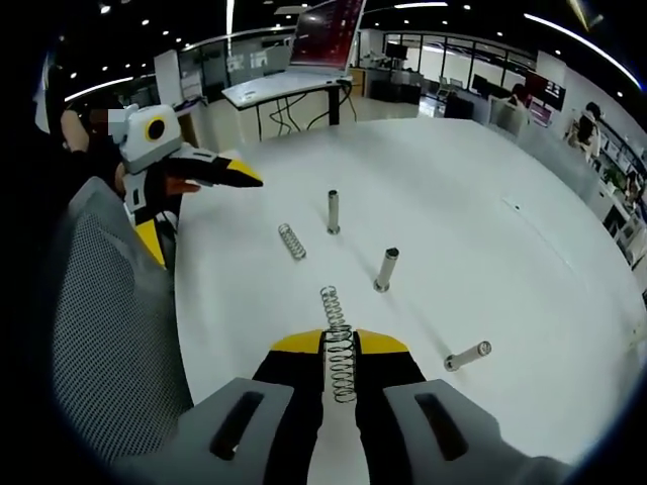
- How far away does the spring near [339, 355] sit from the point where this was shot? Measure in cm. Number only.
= 10.3
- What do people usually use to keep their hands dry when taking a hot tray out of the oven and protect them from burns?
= Oven mitts
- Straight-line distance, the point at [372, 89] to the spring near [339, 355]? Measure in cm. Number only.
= 479.8
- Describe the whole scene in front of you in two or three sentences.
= My gripper, with yellow-tipped jaws, is holding a coiled metal spring over a white table. Another spring and three upright metal posts are on the table, and a second gripper with yellow tips is at the left. Behind the table is an office with a laptop, desks, bright ceiling lights and a few people.
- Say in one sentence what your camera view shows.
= A gripper holds a metal spring above a white table with metal posts on it, in a large office space.
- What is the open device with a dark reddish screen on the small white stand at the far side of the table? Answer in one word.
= Laptop
